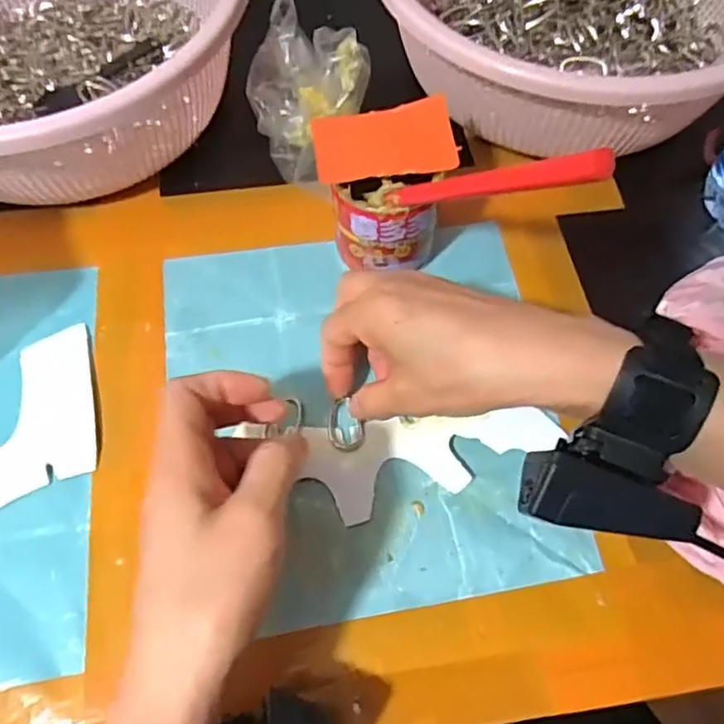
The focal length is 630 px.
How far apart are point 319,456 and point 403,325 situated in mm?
106

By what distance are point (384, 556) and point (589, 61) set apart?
1.290ft

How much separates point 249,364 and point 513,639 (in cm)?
20.8

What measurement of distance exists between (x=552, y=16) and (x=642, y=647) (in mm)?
455

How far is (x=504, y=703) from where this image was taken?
0.296 m

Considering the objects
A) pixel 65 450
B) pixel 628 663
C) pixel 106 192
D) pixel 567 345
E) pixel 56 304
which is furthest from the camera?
pixel 106 192

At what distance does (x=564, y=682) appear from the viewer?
30.1 cm

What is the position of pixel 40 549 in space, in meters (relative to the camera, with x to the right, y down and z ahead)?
(-0.169, 0.099, 0.334)

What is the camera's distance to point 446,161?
14.07 inches

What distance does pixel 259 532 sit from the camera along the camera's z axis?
0.236 metres

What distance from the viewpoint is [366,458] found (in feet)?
1.159

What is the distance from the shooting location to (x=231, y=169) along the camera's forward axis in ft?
1.499

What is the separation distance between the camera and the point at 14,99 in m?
0.471

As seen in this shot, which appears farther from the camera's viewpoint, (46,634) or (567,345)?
(46,634)

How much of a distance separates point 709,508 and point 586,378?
13.9cm

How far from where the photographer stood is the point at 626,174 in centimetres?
56.7

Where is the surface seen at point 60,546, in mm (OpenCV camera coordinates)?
(-158, 97, 333)

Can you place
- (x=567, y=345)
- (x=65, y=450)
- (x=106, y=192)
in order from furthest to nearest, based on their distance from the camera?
(x=106, y=192) > (x=65, y=450) > (x=567, y=345)

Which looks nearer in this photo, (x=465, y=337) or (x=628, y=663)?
(x=465, y=337)

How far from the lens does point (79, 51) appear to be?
1.618ft

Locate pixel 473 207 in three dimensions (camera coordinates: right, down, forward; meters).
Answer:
(0.075, -0.104, 0.429)

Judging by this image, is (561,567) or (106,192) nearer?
(561,567)

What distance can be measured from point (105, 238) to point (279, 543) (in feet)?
0.923
